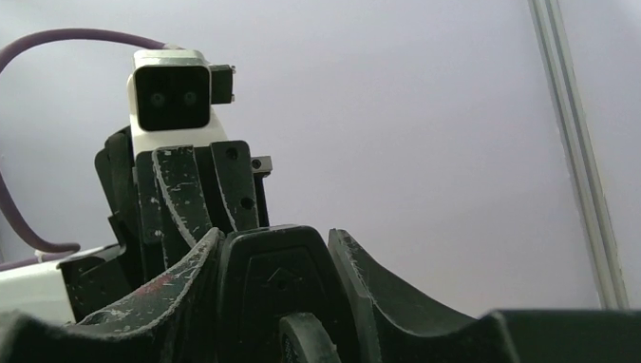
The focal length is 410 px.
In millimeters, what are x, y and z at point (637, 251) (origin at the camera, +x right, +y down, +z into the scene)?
(531, 117, 713)

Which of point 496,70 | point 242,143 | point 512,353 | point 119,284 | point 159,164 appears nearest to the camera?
point 512,353

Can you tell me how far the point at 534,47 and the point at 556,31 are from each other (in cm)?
4.1

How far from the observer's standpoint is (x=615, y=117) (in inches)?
27.05

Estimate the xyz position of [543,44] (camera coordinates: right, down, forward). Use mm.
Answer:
(397, -245, 750)

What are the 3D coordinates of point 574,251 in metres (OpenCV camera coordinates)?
(0.465, 0.128, 0.777)

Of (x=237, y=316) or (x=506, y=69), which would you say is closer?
(x=237, y=316)

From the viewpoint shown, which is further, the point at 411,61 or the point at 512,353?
the point at 411,61

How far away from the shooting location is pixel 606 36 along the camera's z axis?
66.7cm

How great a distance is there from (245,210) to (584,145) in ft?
2.45

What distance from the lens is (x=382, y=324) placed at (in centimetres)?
7.0

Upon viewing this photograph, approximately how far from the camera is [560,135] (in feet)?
2.52

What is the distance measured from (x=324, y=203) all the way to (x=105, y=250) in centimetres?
44.5

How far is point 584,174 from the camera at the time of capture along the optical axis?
75.7 centimetres

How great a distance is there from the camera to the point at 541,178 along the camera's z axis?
2.508 feet

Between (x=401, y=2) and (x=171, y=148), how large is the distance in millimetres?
622

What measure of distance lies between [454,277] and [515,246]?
0.13m

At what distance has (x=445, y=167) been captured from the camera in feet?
2.42

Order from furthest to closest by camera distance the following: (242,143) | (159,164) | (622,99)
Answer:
(622,99), (242,143), (159,164)

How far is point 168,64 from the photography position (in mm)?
217

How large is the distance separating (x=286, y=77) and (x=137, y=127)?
0.48m

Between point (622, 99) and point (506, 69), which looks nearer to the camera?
point (622, 99)

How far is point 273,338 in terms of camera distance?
0.09 meters
